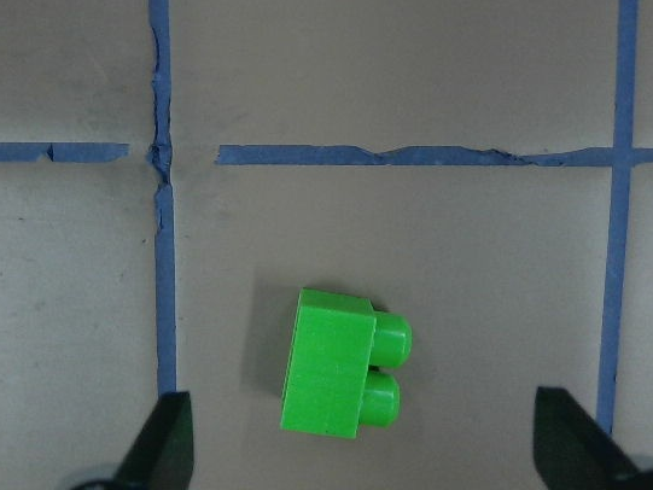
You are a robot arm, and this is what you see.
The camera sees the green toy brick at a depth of eleven inches.
